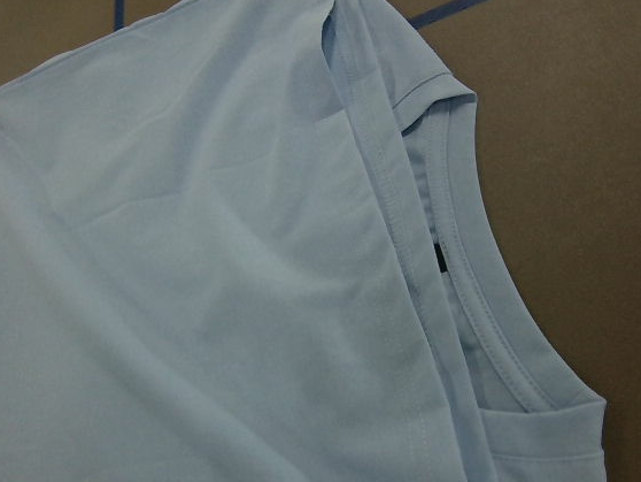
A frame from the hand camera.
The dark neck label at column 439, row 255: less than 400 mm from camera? yes
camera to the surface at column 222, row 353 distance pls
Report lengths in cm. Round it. 29 cm
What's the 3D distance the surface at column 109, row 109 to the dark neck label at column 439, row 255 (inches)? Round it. 11 in
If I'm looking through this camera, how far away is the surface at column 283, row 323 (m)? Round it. 0.28 m
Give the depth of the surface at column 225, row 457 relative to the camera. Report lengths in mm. 264 mm
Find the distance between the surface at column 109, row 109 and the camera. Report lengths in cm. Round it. 40 cm
